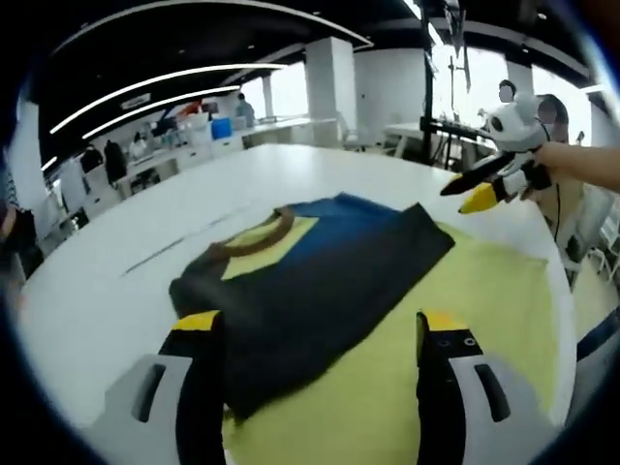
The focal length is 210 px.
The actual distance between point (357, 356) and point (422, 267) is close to 11.9 cm.
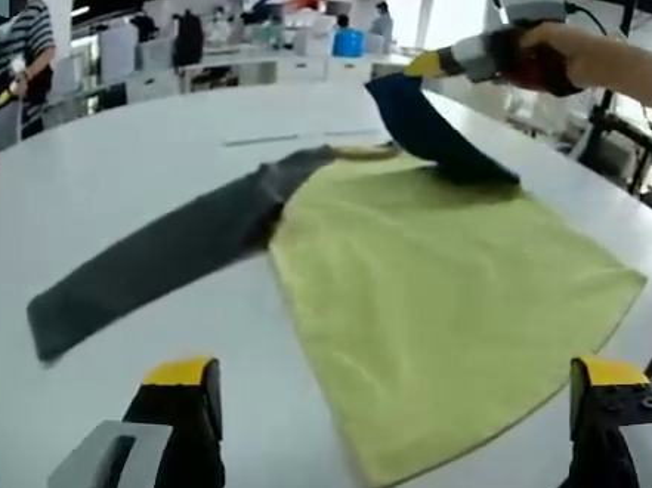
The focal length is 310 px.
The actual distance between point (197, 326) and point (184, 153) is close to 35.7 cm.
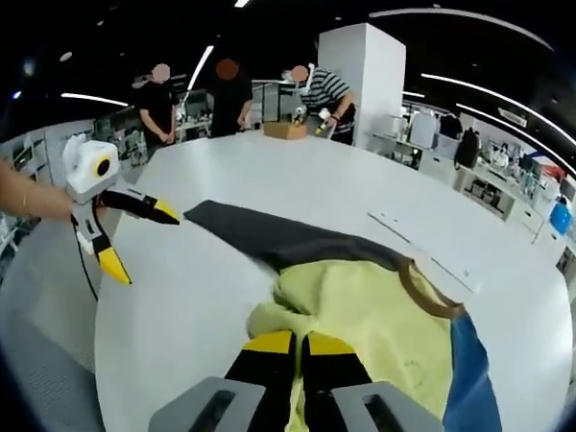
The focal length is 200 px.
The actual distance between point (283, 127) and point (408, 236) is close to 115.2 cm.
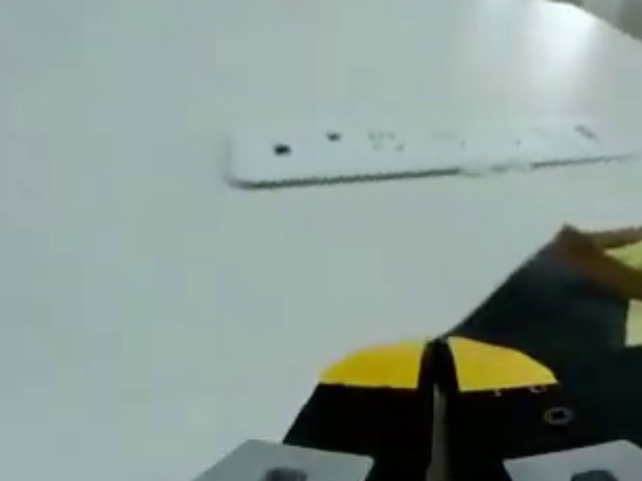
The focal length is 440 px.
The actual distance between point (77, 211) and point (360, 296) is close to 14.2 cm.
